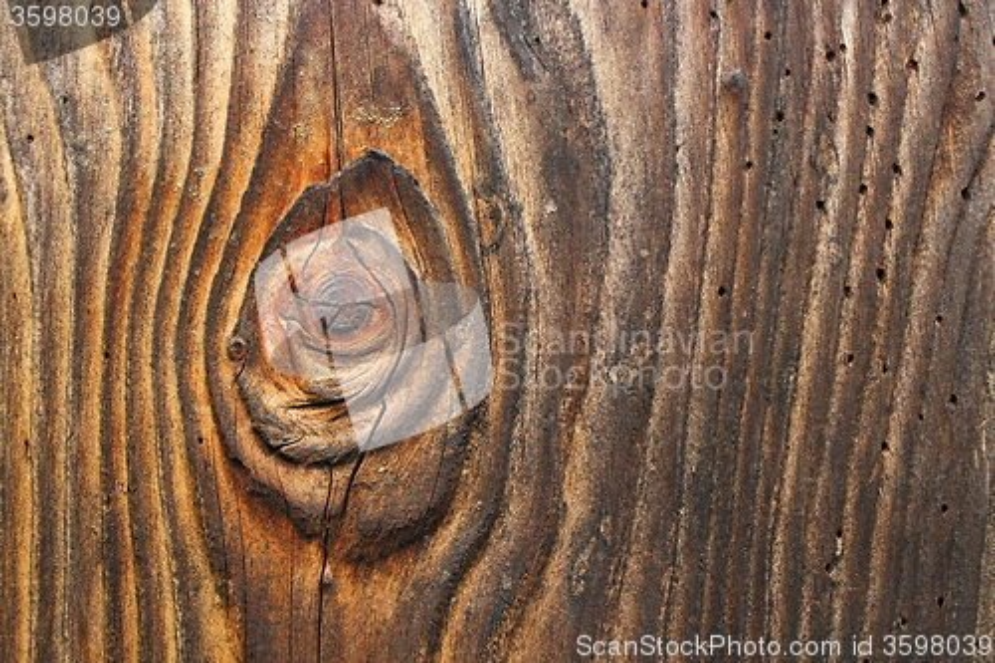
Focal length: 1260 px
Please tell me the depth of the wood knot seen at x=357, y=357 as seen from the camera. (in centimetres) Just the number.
26.3
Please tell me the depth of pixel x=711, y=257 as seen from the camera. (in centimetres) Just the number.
27.4
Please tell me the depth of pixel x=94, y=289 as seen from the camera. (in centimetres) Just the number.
26.5
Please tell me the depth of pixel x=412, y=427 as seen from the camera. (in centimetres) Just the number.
26.4
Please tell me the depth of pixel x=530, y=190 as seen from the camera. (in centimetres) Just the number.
27.0
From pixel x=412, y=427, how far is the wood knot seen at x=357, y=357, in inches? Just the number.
0.7
